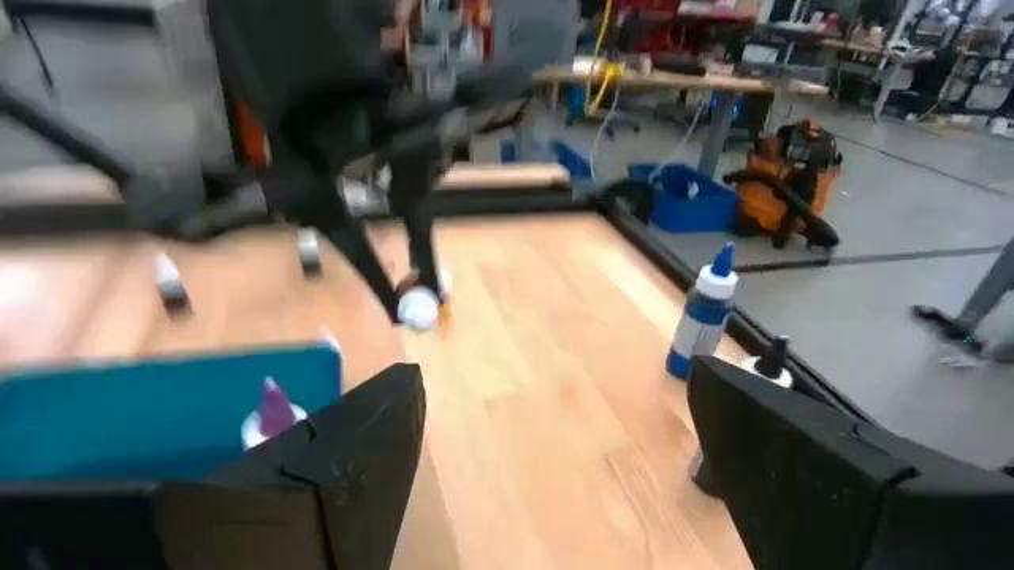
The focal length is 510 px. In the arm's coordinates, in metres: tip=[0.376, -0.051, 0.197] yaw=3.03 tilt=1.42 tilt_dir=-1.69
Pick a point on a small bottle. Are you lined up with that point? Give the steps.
Small bottle: at (709, 298)
Where the gripper would land if lowered straight down: below the picture
Offset right in the picture ≈ 0.149 m
Offset up in the picture ≈ 0.248 m
Picture right, in the arm's axes = (cos(yaw), sin(yaw)) = (cos(3.03), sin(3.03)) = (-0.994, 0.111)
Picture up, in the arm's axes = (-sin(yaw), cos(yaw)) = (-0.111, -0.994)
Move = offset right × picture right + offset up × picture up = 0.149 × (-0.994, 0.111) + 0.248 × (-0.111, -0.994) = (-0.176, -0.230) m
Target = tip + move = (0.376, -0.051) + (-0.176, -0.230) = (0.200, -0.281) m
Distance to move = √((-0.176)² + (-0.230)²) = 0.290 m
Lined up (within 0.02 m)? 0.290 ≥ 0.02, so no
